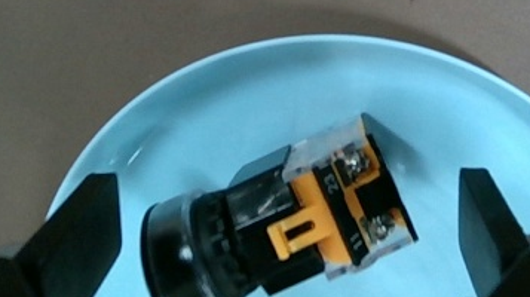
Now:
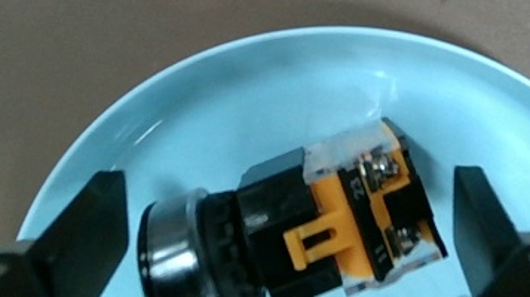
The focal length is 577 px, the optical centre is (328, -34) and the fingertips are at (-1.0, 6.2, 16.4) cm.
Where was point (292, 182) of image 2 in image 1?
[273, 181]
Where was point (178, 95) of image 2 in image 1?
[177, 103]
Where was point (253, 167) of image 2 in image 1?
[246, 165]
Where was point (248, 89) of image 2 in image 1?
[241, 93]
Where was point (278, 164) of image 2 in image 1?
[265, 162]
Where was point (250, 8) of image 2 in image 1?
[244, 16]
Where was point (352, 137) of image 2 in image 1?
[333, 134]
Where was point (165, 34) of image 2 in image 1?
[166, 42]
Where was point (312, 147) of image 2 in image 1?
[298, 145]
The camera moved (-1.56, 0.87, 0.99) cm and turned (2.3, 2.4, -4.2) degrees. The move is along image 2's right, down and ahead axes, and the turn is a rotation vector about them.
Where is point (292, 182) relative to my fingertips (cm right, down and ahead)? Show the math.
Same point in image 1: (273, 181)
Lens distortion: small
Corrected for the turn = (273, 181) rotated by (-2.3, -2.4, 4.2) degrees = (231, 203)
Shift in x = 231 - 292 = -61 px
Pixels from centre = 231 - 328 = -97 px
Depth = (focal length * move right - pixels from centre * move ahead) / shift = (577 * (-1.56) - (-97) * 0.99) / (-61) = (-900.12 - (-96.03)) / (-61) = -804.09 / (-61) = 13.2 cm
Right of the camera = (x - centre x) * depth / focal length = (292 - 328) * 13.2 / 577 = -0.8 cm
Down from the camera = (y - centre y) * depth / focal length = (182 - (-34)) * 13.2 / 577 = 4.9 cm
Offset = (right, down, depth) - fingertips = (-0.8, 4.9, 13.2) - (-1.0, 6.2, 16.4) = (0.2, -1.3, -3.2) cm
Between the fingers? maybe
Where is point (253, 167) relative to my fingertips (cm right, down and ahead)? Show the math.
Same point in image 1: (246, 165)
Lens distortion: small
Corrected for the turn = (246, 165) rotated by (-2.3, -2.4, 4.2) degrees = (204, 185)
Shift in x = 204 - 253 = -49 px
Pixels from centre = 204 - 328 = -124 px
Depth = (focal length * move right - pixels from centre * move ahead) / shift = (577 * (-1.56) - (-124) * 0.99) / (-49) = (-900.12 - (-122.76)) / (-49) = -777.36 / (-49) = 15.9 cm
Right of the camera = (x - centre x) * depth / focal length = (253 - 328) * 15.9 / 577 = -2.1 cm
Down from the camera = (y - centre y) * depth / focal length = (167 - (-34)) * 15.9 / 577 = 5.5 cm
Offset = (right, down, depth) - fingertips = (-2.1, 5.5, 15.9) - (-1.0, 6.2, 16.4) = (-1.1, -0.7, -0.5) cm
Between the fingers? yes
